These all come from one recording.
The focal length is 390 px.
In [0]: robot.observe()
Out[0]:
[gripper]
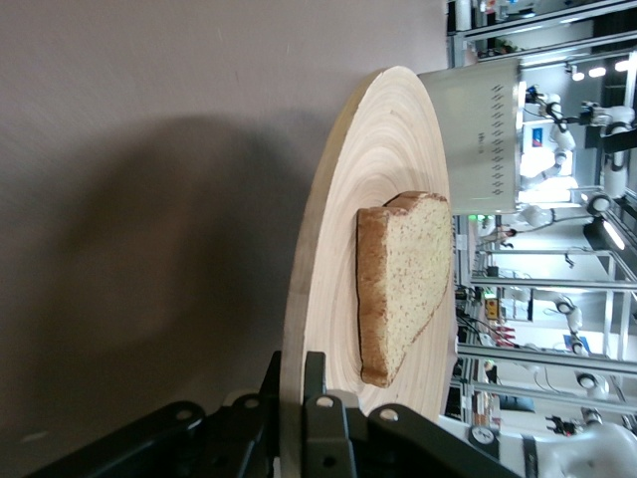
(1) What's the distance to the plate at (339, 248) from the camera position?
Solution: 20.2 cm
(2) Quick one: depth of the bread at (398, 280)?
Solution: 23.5 cm
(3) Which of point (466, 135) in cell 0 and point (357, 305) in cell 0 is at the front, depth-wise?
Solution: point (357, 305) in cell 0
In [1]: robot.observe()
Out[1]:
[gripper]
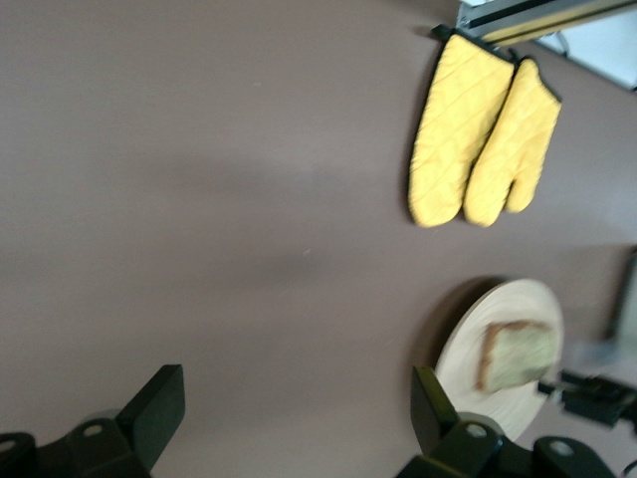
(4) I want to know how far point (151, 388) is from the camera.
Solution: 13.0 cm
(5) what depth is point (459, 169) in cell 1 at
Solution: 50.2 cm
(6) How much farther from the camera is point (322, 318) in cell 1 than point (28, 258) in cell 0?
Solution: 33.0 cm
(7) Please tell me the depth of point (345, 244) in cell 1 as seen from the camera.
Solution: 45.6 cm
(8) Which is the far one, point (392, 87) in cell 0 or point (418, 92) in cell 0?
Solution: point (418, 92) in cell 0
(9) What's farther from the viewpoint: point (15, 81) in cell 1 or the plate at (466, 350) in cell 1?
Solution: the plate at (466, 350) in cell 1
